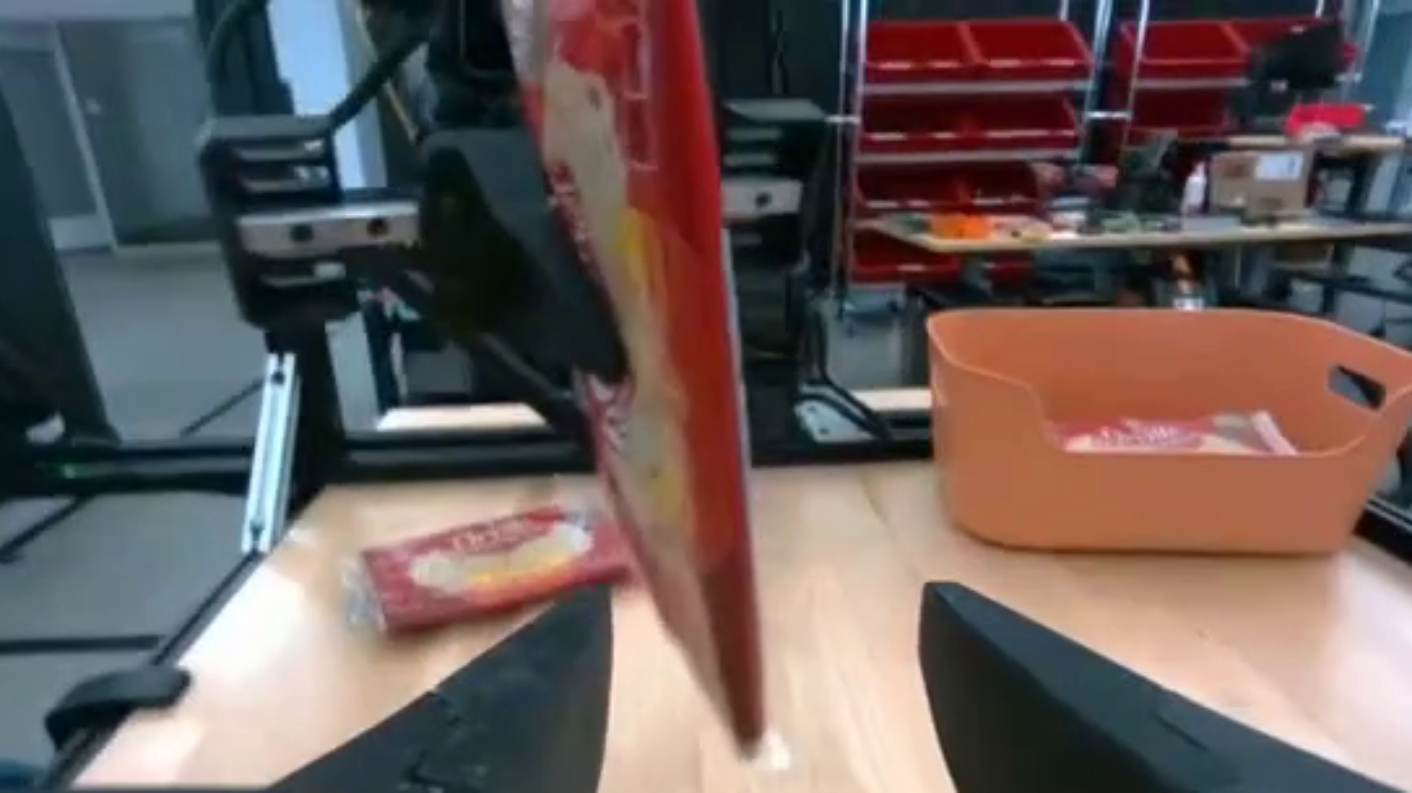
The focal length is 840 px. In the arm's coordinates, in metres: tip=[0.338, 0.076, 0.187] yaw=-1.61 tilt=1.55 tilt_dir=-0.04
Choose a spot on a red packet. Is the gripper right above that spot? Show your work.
Red packet: at (484, 568)
Going straight down, the gripper lands: below the picture
Offset right in the picture ≈ -0.141 m
Offset up in the picture ≈ 0.343 m
Picture right, in the arm's axes = (cos(yaw), sin(yaw)) = (cos(-1.61), sin(-1.61)) = (-0.039, -0.999)
Picture up, in the arm's axes = (-sin(yaw), cos(yaw)) = (0.999, -0.039)
Move = offset right * picture right + offset up * picture up = -0.141 * (-0.039, -0.999) + 0.343 * (0.999, -0.039) = (0.348, 0.127) m
Goal = tip + move = (0.338, 0.076) + (0.348, 0.127) = (0.686, 0.203) m
Length of the move = sqrt(0.348^2 + 0.127^2) = 0.370 m
Lined up (within 0.02 m)? 0.370 >= 0.02, so no
